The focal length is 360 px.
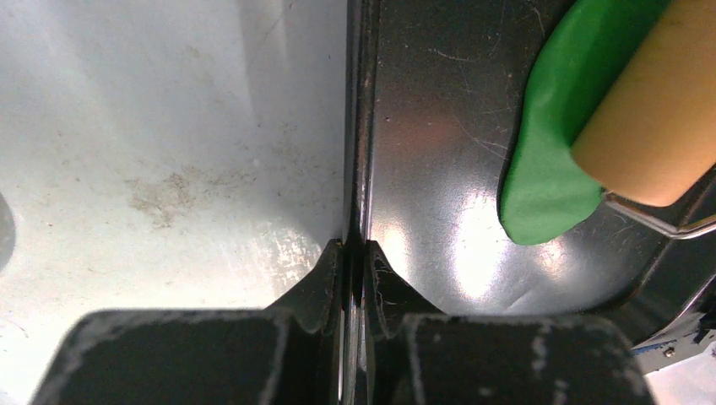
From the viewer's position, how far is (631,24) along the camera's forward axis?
0.130 metres

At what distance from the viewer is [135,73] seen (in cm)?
9.7

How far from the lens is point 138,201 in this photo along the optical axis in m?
0.117

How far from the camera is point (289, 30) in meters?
0.102

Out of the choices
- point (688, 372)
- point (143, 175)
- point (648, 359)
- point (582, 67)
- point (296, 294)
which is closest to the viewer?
point (296, 294)

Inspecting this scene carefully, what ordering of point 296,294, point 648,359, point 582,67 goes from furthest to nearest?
point 648,359 → point 582,67 → point 296,294

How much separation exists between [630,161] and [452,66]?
0.258ft

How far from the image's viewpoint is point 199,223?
128mm

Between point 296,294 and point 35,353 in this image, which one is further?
point 35,353

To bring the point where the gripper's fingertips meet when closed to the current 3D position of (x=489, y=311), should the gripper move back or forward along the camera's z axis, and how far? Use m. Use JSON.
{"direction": "forward", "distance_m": 0.067}

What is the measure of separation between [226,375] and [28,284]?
0.447 ft

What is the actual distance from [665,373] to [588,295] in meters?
0.246

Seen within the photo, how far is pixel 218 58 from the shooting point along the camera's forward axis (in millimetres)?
100

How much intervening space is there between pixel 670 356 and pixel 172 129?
45.6 cm

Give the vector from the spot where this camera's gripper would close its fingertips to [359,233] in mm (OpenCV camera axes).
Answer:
(2, -6, -13)

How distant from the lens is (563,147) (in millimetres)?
155

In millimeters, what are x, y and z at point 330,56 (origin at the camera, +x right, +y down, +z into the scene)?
(-9, -44, 109)

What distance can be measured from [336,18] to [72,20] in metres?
0.066

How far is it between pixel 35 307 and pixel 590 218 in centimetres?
24.9

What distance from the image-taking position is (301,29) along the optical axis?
102 mm

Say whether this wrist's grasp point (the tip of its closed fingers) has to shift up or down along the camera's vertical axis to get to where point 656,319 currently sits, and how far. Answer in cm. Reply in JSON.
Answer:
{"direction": "down", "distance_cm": 6.4}

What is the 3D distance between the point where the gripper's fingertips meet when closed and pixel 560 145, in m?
0.097

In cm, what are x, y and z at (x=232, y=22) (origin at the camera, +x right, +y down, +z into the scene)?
(-3.4, -4.9, 9.7)

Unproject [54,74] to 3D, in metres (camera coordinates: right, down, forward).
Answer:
(-0.078, -0.033, 0.092)

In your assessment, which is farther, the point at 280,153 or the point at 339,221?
the point at 339,221

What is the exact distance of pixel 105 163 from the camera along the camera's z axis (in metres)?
0.107

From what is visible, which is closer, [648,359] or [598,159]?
[598,159]
